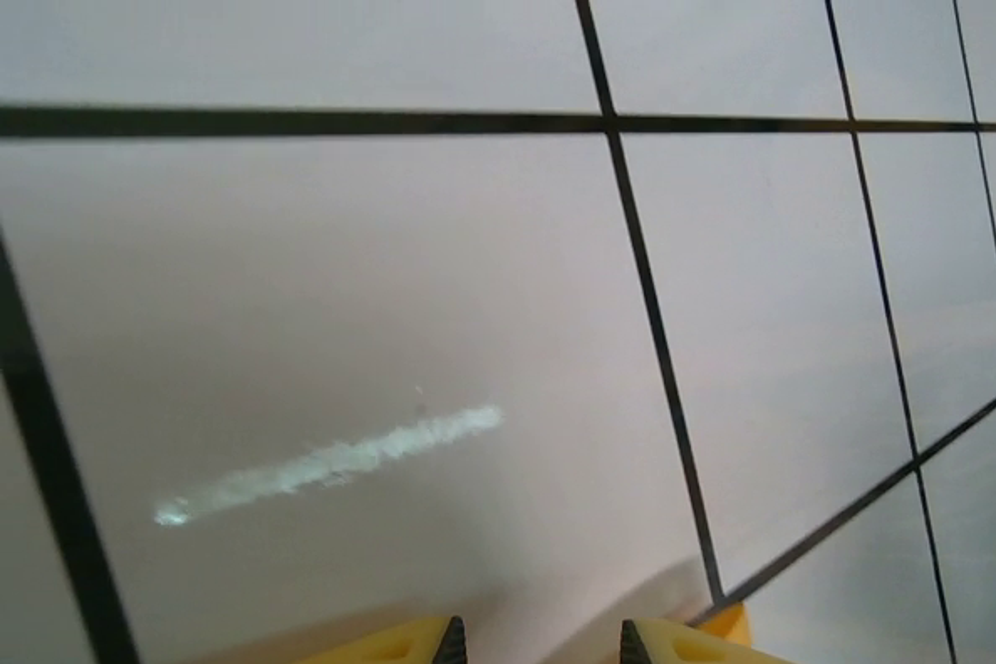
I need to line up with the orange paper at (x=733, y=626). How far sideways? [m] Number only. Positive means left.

-0.038

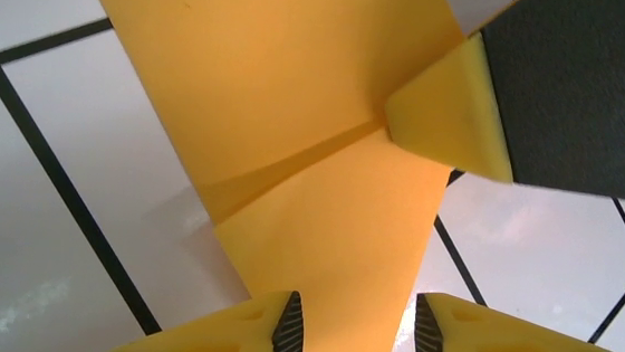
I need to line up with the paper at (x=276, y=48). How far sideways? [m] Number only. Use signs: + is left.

0.028

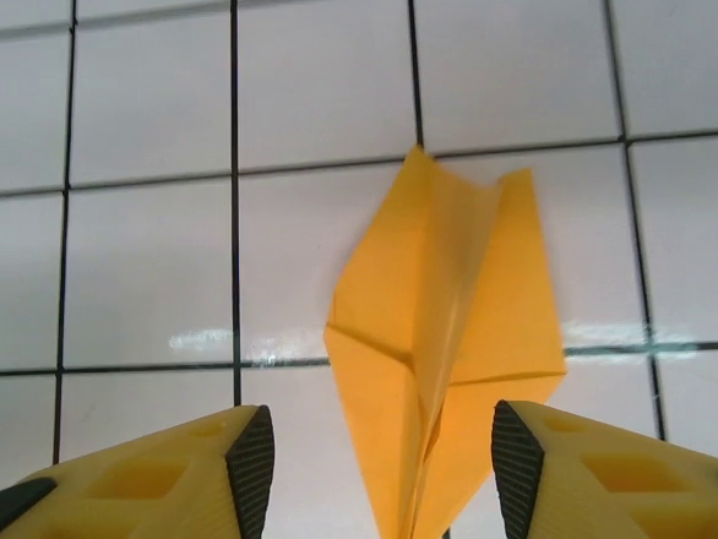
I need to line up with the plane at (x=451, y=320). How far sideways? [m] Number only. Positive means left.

-0.034

